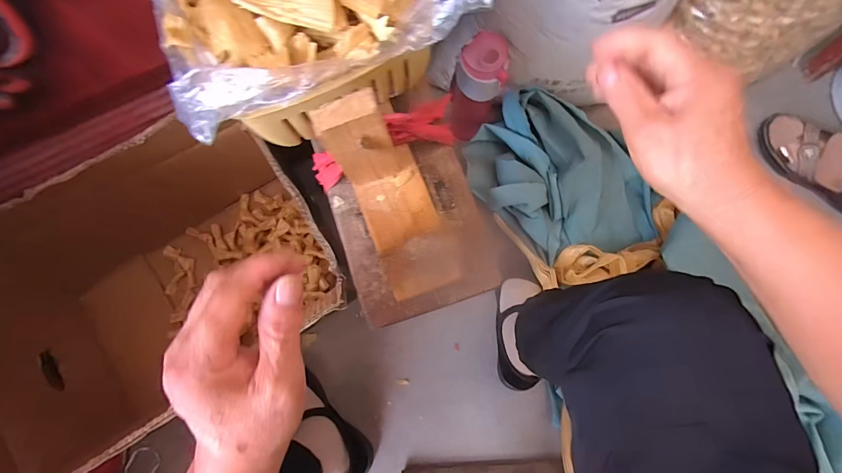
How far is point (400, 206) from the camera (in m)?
0.234
